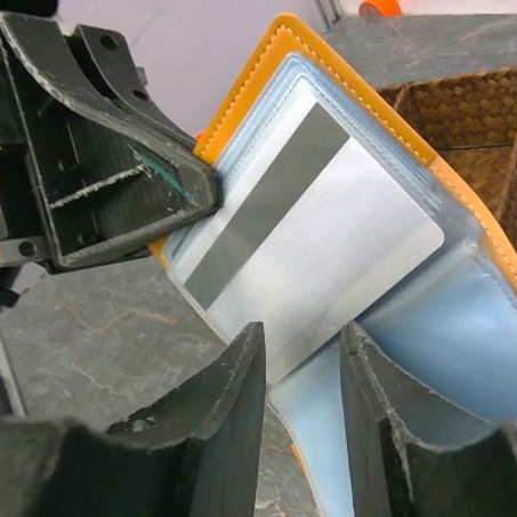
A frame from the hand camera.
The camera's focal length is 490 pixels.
The pale grey-white credit card is approximately two inches in width.
The direct distance between the woven tray at column 469, row 111 and the pale grey-white credit card at column 318, row 233 works out to fourteen inches.
Of the pair the pale grey-white credit card and the woven tray, the one farther out is the woven tray.
